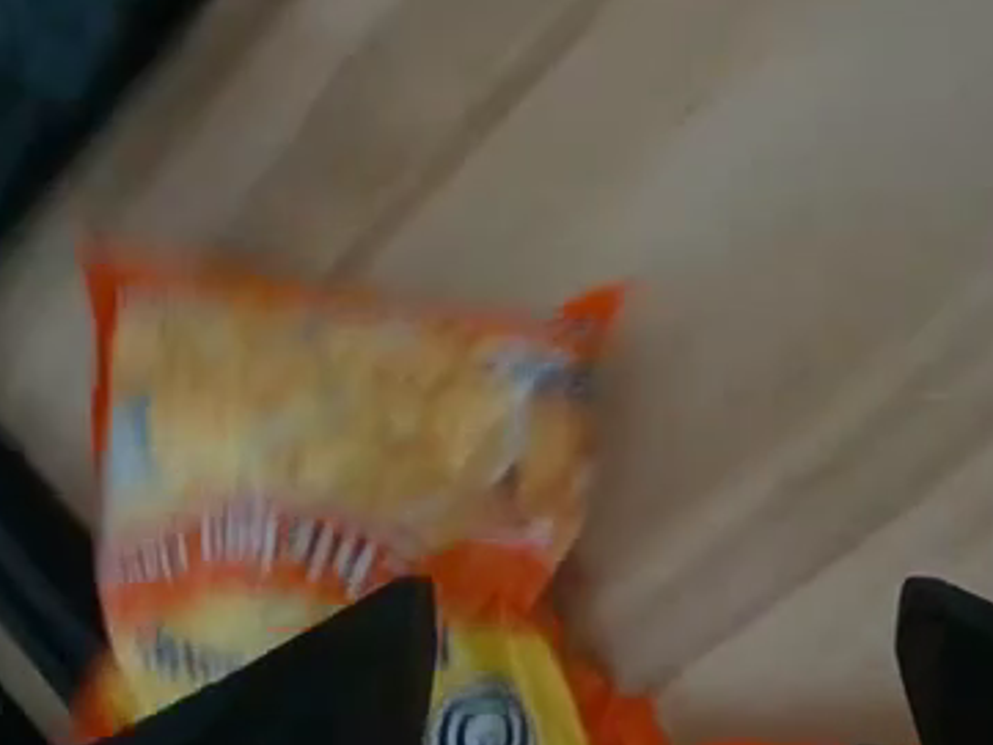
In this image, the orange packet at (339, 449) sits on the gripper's left.
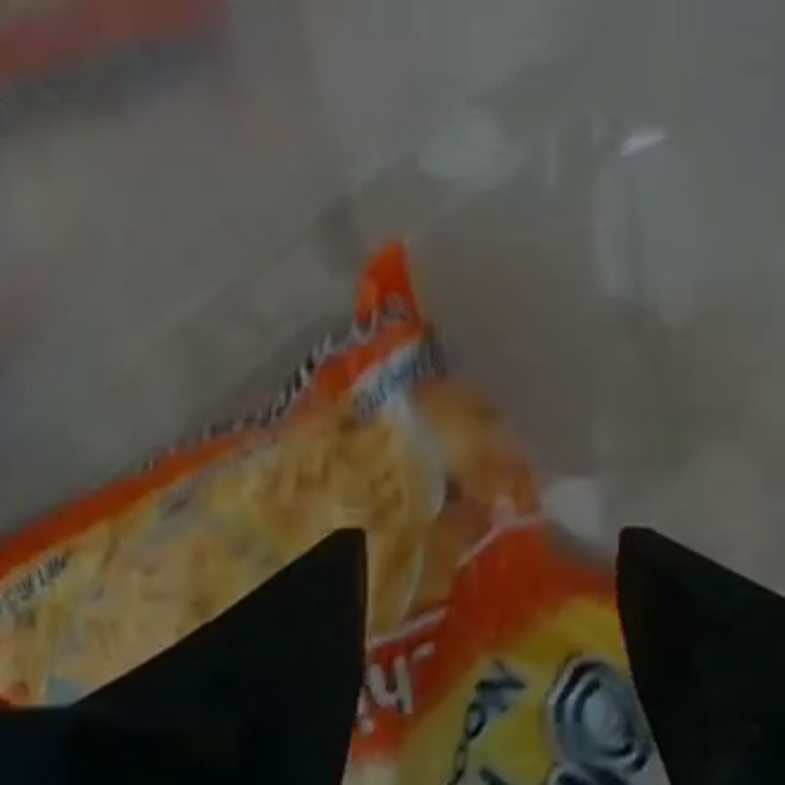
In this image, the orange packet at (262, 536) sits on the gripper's left.
